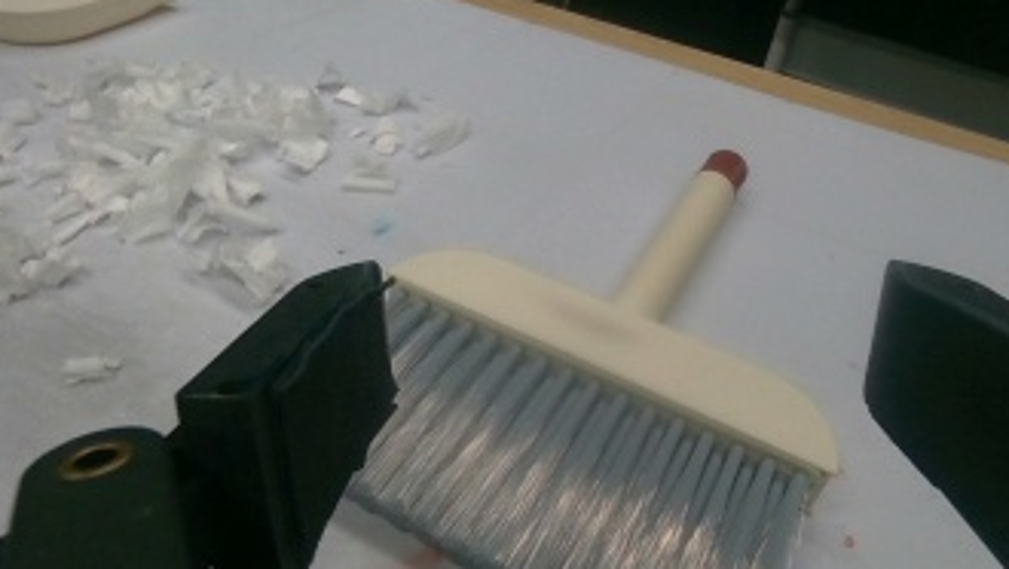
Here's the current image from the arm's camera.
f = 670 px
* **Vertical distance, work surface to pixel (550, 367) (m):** 0.016
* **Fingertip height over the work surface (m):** 0.104
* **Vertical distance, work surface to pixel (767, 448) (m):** 0.021
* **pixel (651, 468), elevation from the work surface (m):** 0.015
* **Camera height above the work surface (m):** 0.180
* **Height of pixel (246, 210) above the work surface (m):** 0.000
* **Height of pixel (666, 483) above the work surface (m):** 0.015
